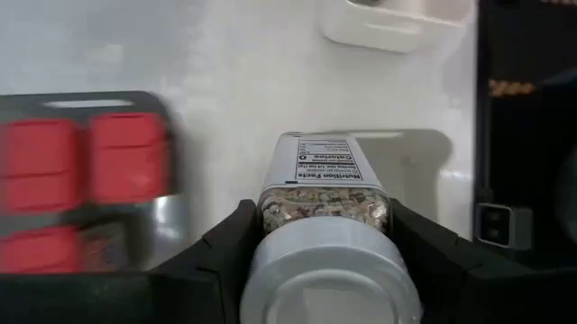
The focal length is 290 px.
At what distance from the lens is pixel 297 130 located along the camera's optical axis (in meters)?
0.303

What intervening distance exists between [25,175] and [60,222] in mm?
41

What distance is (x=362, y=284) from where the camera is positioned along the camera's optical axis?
6.5cm

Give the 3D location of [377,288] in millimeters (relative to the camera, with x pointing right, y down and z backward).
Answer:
(20, 28, -66)

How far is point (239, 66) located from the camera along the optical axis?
0.297 m

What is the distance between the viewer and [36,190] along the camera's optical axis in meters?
0.184

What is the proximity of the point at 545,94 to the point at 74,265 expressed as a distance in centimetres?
50.8

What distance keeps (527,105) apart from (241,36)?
343mm

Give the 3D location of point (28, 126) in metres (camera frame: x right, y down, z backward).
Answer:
(-0.170, -0.025, -0.186)

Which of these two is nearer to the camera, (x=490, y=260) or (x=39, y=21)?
(x=490, y=260)

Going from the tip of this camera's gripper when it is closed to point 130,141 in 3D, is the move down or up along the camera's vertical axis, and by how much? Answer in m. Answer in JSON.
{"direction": "up", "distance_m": 0.035}

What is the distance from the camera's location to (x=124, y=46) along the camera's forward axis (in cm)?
28.0

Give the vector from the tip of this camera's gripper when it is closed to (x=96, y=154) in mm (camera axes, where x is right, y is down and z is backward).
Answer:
(-139, -26, -81)

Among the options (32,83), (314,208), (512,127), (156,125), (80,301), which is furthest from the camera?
(512,127)

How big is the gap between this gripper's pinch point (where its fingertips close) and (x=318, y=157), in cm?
2.2

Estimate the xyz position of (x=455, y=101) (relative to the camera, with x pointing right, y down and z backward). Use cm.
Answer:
(18.8, -7.3, -33.2)

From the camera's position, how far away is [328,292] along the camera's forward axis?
67 millimetres

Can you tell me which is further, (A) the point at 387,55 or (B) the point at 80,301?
(A) the point at 387,55

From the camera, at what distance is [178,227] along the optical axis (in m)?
0.283

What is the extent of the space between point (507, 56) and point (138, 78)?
412mm

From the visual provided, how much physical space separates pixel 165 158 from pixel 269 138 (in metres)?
0.116

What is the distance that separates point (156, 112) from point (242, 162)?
105 mm

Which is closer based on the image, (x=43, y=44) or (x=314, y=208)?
(x=314, y=208)

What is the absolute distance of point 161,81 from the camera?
28.4 cm

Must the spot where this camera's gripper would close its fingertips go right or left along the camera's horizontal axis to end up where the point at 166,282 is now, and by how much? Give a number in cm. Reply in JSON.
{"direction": "left", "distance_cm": 2.9}

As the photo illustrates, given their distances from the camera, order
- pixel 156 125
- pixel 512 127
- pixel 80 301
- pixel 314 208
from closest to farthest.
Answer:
pixel 80 301 < pixel 314 208 < pixel 156 125 < pixel 512 127

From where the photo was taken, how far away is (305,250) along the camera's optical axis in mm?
65
